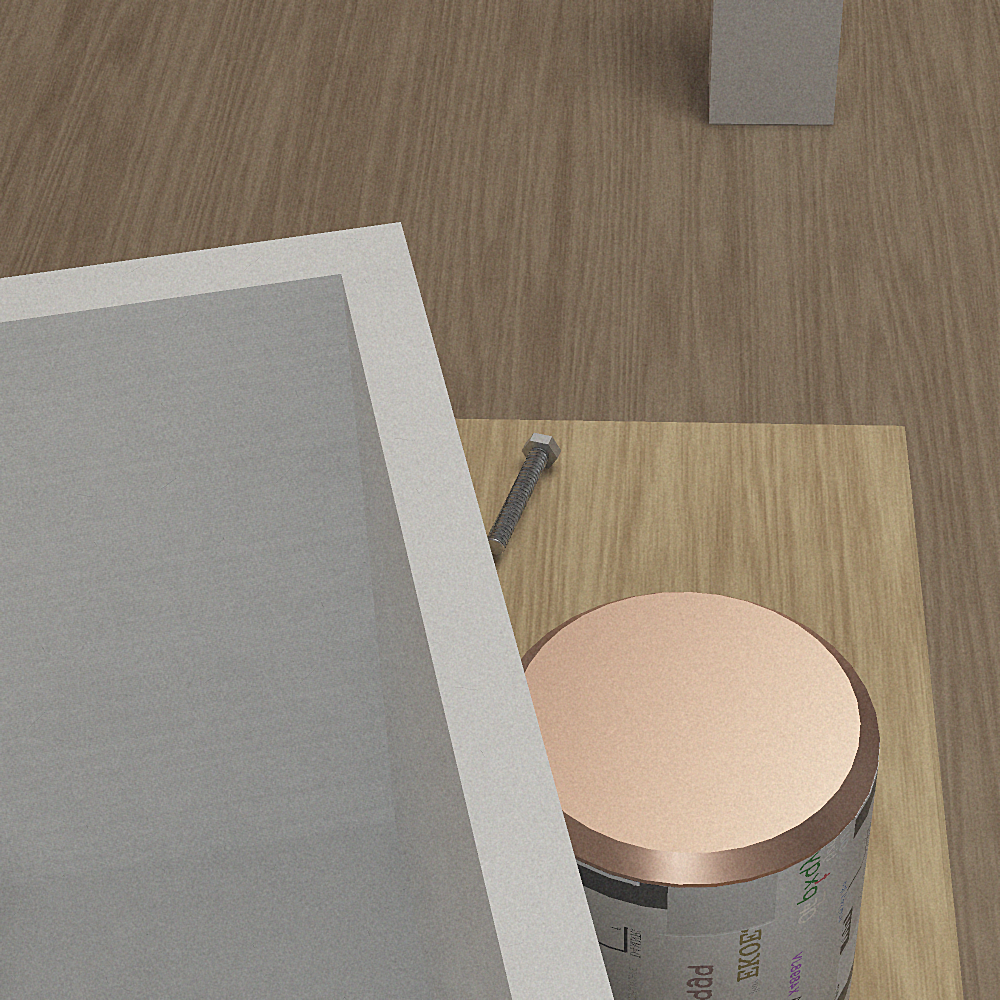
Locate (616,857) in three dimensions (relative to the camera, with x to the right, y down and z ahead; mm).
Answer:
(21, 65, 417)

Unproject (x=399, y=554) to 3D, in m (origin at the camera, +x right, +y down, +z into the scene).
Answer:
(-0.018, 0.010, 0.405)

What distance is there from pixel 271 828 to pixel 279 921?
0.080 feet

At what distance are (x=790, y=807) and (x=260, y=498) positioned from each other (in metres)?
0.13

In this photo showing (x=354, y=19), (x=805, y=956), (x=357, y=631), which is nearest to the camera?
(x=805, y=956)

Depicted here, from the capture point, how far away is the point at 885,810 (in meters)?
0.56

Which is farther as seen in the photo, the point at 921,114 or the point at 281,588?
the point at 921,114

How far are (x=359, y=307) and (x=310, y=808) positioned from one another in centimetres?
15.9

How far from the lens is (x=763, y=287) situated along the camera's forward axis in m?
1.79

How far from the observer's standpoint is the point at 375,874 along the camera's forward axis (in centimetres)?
54.7

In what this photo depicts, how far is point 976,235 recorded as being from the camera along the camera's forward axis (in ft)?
6.02

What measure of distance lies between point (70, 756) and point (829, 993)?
0.18 meters

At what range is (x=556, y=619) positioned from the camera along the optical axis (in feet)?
2.00

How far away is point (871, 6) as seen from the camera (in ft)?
6.85

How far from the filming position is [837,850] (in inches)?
16.76

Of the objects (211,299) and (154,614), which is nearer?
(211,299)

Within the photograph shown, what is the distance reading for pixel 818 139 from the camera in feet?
6.36

